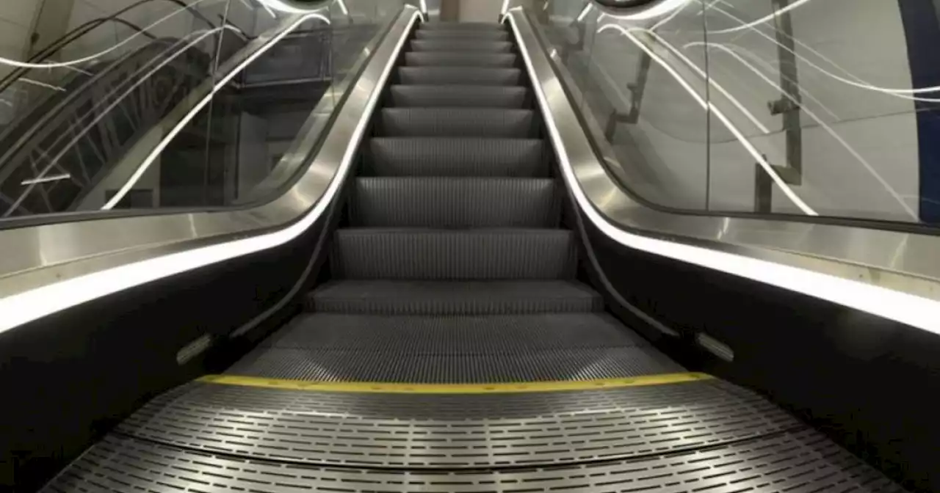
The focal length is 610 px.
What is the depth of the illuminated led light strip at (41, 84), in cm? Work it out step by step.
Edges: (18, 78), (65, 90)
True size ≈ 22.2 cm
Size in pixels = sqrt((65 - 18)^2 + (90 - 78)^2) = 49 px
Depth = focal length * true size / size in pixels = 610 * 22.2 / 49 = 276.4 cm
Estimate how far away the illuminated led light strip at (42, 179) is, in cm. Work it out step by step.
Edges: (20, 183), (70, 175)
True size ≈ 23.2 cm
Size in pixels = sqrt((70 - 20)^2 + (183 - 175)^2) = 51 px
Depth = focal length * true size / size in pixels = 610 * 23.2 / 51 = 277.5 cm
